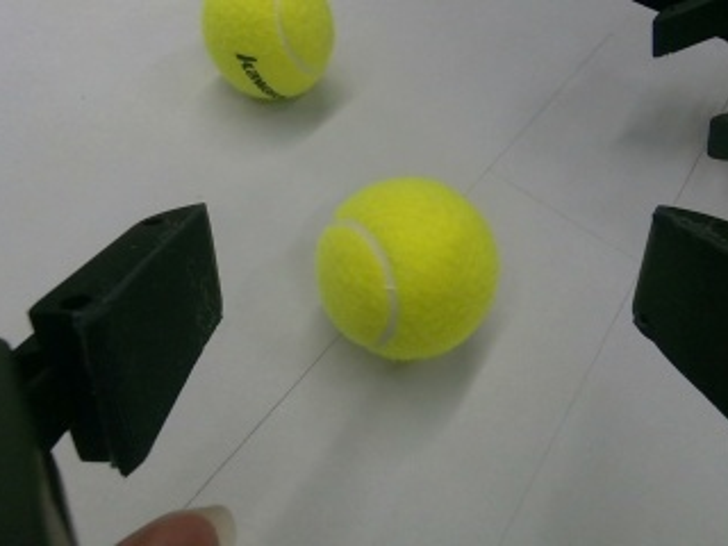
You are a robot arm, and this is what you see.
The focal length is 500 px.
1. From where this photo was taken, how far away is the surface at (549, 246) in inches?
9.4 inches
2. camera to the surface at (581, 292) distance pls
Answer in inches.
8.9 inches
3. The surface at (676, 219): less than 2 inches from camera? Write 1 for yes and 0 for no.
0
4. Does the surface at (58, 89) sit beyond the 5 inches mark from the camera? Write 1 for yes and 0 for no.
1
5. which of the surface at (551, 415) and the surface at (583, 28) does the camera see from farther away
the surface at (583, 28)
